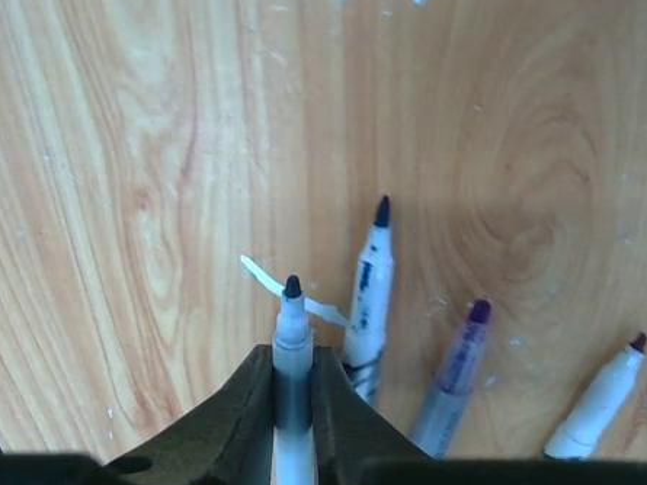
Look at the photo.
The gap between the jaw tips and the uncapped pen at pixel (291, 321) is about 1 in.
